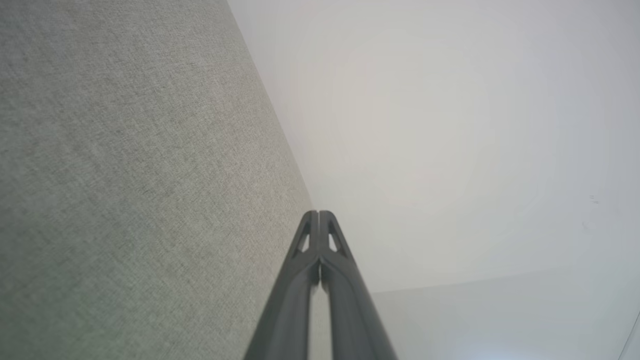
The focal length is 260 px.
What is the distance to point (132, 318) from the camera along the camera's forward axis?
0.448ft

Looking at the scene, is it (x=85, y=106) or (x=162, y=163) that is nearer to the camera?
(x=85, y=106)

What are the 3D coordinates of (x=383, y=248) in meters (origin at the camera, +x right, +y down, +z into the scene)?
(0.190, 0.203, 0.760)

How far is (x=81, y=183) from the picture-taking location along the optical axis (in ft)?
0.420

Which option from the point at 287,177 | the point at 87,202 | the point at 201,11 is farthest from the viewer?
the point at 287,177

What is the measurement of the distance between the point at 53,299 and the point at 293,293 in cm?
11.9

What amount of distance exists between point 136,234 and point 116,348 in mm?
58

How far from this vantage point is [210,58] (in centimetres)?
26.4

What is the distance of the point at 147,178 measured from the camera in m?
0.162

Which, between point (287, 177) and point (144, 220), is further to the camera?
point (287, 177)

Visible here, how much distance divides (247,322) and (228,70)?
0.261 metres

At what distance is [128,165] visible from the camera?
0.500ft

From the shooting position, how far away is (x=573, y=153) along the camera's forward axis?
1.489 feet

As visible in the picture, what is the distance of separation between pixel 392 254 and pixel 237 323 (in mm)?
640

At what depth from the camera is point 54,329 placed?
0.349 ft

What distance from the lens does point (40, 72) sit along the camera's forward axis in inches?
4.73

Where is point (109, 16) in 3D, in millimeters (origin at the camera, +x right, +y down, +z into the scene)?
(-140, -109, 163)

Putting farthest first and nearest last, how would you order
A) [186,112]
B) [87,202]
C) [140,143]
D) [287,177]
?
[287,177], [186,112], [140,143], [87,202]

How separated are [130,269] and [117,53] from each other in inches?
5.40

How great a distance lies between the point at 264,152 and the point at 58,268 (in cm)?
22.5

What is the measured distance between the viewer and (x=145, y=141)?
168 mm

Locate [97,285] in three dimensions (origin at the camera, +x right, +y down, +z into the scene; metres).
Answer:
(-0.110, 0.052, 0.125)

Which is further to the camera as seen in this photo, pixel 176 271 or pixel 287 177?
pixel 287 177
